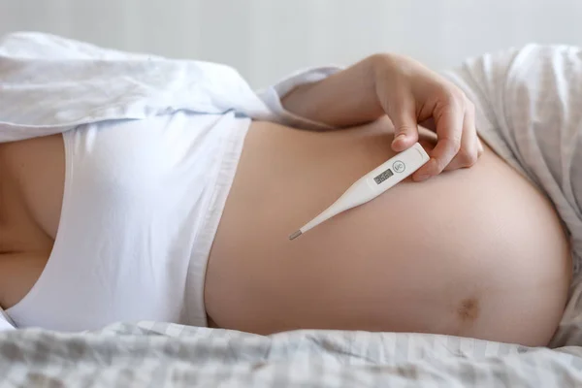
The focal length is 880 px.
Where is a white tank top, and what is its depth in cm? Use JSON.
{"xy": [132, 221], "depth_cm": 69.9}
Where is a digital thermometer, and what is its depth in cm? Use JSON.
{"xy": [372, 184], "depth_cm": 69.5}
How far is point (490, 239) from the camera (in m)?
0.700
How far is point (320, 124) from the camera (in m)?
0.846
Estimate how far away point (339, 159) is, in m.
0.749
